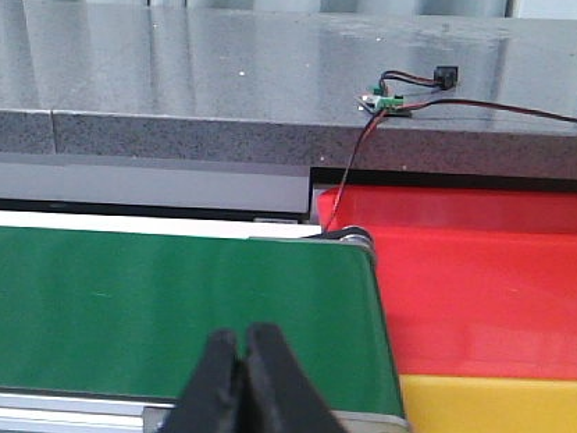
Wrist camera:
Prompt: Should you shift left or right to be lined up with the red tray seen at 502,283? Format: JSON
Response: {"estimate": "right"}

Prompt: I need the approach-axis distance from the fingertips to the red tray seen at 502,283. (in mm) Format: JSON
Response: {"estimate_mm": 364}

